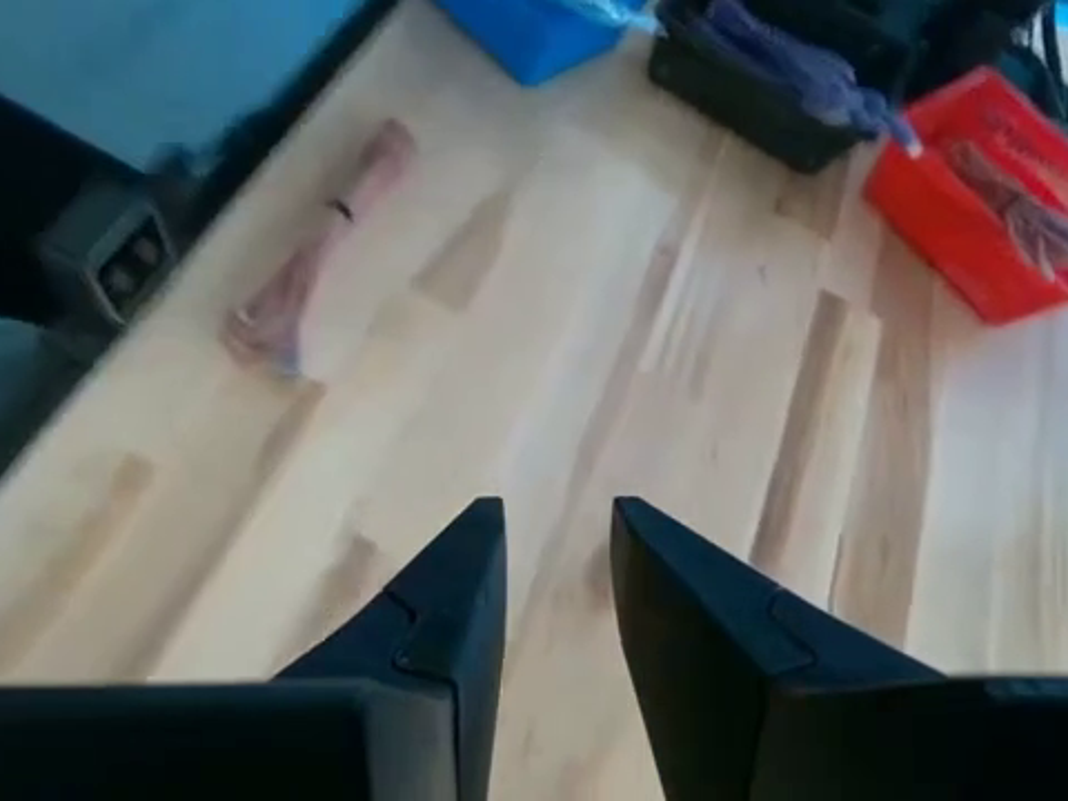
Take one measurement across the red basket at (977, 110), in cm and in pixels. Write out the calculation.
Physical span ≈ 12.3 cm
Edge pixels: (938, 268), (1067, 139)
Span in pixels = sqrt((1067 - 938)^2 + (268 - 139)^2) = 182 px
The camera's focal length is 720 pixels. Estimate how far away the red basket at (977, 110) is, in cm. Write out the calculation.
Distance from the camera = focal length * physical span / span in pixels = 720 * 12.3 / 182 = 48.7 cm
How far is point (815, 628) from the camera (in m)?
0.065
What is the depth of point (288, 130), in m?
0.406
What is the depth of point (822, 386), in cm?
41.1
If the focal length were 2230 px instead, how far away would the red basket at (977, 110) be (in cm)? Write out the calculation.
Distance from the camera = focal length * physical span / span in pixels = 2230 * 12.3 / 182 = 150.7 cm
